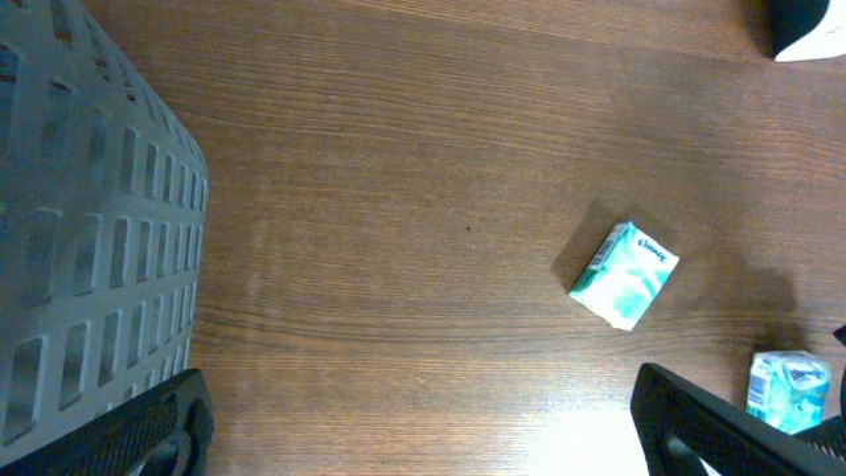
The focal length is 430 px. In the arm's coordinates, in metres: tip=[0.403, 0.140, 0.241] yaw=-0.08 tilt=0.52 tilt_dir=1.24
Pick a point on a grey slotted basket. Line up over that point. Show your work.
Grey slotted basket: pixel (103, 177)
Going straight down, the gripper lands at: (380, 294)
Gap right in the image: about -0.104 m
Gap up in the image: about 0.057 m
Image right, in the arm's axes = (cos(yaw), sin(yaw)) = (cos(-0.08), sin(-0.08)) = (0.997, -0.080)
Image up, in the arm's axes = (-sin(yaw), cos(yaw)) = (0.080, 0.997)
Move = gap right * image right + gap up * image up = -0.104 * (0.997, -0.080) + 0.057 * (0.080, 0.997) = (-0.099, 0.065) m
New position = tip + move = (0.403, 0.140) + (-0.099, 0.065) = (0.304, 0.205) m
Length of the move = sqrt((-0.099)^2 + 0.065^2) = 0.118 m
Lined up before moving (within 0.02 m)? 0.118 >= 0.02, so no
